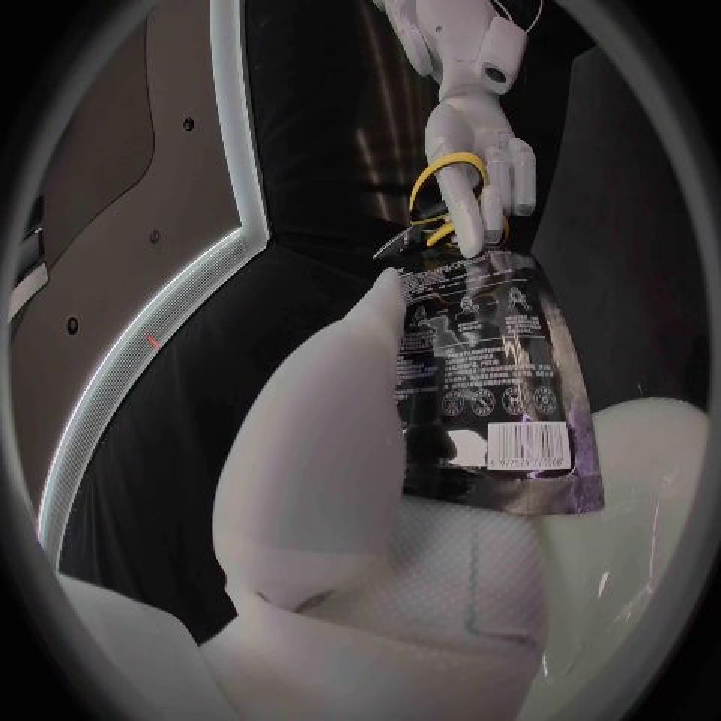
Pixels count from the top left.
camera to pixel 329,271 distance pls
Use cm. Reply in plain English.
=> The distance from the camera to pixel 329,271 is 115.5 cm.
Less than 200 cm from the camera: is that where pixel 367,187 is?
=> Yes
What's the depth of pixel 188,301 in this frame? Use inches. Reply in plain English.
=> The camera is separated from pixel 188,301 by 39.6 in.
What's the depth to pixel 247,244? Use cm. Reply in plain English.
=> Pixel 247,244 lies at roughly 127.1 cm from the camera.
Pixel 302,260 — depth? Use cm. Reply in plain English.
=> From the lens, pixel 302,260 is about 124.8 cm away.
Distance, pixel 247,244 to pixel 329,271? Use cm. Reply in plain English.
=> The segment joining pixel 247,244 and pixel 329,271 has a length of 70.4 cm.
